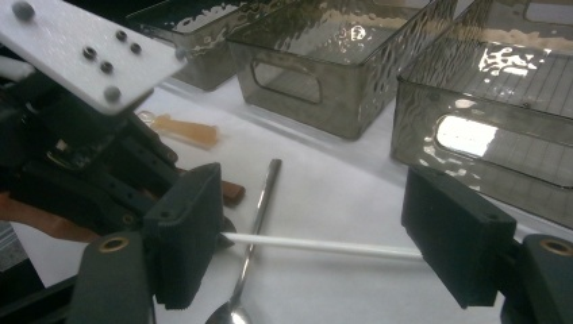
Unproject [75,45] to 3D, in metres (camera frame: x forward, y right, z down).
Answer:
(0.116, -0.084, -0.047)

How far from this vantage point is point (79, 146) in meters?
0.140

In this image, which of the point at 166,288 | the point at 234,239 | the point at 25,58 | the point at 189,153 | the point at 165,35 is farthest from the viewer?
the point at 165,35

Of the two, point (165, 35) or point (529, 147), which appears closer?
point (529, 147)

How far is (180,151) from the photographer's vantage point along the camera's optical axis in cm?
30.0

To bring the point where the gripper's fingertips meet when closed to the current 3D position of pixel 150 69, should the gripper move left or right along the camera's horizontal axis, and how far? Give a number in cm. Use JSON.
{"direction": "left", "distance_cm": 6.8}

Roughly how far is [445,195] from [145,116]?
35.6 centimetres

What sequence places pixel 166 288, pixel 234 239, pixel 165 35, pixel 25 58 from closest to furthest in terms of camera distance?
1. pixel 166 288
2. pixel 25 58
3. pixel 234 239
4. pixel 165 35

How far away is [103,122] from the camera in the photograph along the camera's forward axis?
0.467 feet

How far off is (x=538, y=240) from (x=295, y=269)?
0.499ft

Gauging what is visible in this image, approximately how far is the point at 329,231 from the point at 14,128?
182 mm

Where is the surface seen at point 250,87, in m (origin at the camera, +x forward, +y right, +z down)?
(0.320, -0.038, -0.082)

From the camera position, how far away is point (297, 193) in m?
0.241

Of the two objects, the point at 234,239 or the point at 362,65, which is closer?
the point at 234,239

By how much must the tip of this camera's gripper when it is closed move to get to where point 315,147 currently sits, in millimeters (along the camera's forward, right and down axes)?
(164, 19, -20)

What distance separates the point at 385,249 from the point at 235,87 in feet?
0.901

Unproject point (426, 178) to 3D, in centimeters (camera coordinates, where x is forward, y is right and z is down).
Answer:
(8.2, 3.9, 0.5)

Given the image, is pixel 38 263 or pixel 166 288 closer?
pixel 166 288

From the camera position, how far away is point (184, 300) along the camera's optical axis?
2.83 inches

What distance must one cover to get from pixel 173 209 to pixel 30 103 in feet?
0.327

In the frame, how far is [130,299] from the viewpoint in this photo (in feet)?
0.167

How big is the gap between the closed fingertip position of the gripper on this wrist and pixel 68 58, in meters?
0.104

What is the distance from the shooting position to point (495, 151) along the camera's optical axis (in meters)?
0.234

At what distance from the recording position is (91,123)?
13.8 cm

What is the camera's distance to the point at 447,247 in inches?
2.88

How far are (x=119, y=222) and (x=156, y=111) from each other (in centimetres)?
24.2

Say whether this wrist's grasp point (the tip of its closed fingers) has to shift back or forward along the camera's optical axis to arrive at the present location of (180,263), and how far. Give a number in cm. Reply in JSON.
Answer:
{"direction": "back", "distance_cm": 4.4}
